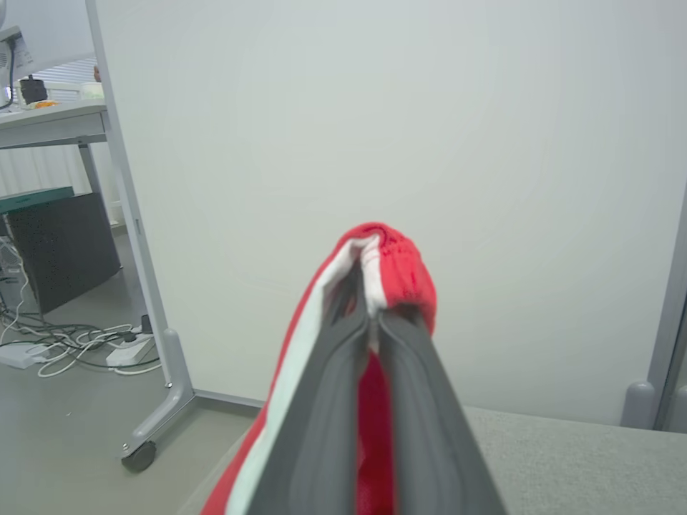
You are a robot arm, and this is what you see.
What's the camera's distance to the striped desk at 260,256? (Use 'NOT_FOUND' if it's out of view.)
NOT_FOUND
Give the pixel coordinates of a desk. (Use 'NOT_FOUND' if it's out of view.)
18,122
